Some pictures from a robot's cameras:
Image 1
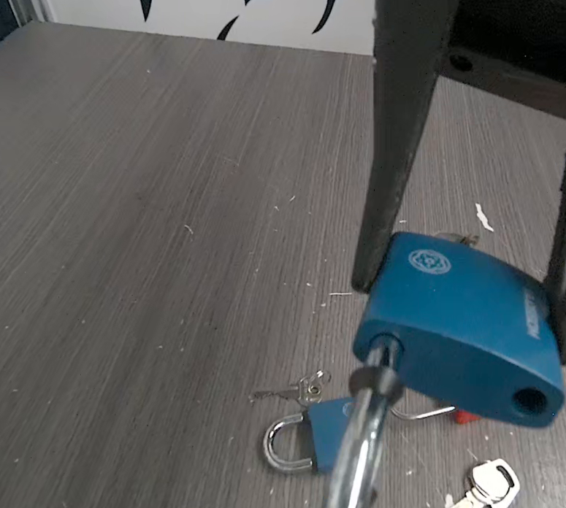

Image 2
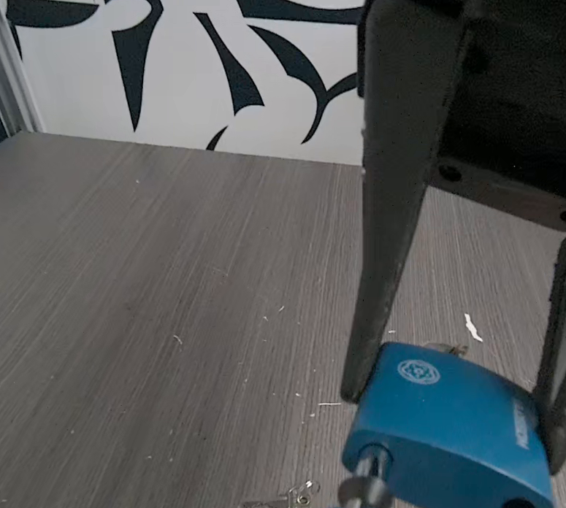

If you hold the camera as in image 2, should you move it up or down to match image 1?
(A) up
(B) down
(B) down
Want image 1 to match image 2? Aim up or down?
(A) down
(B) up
(B) up
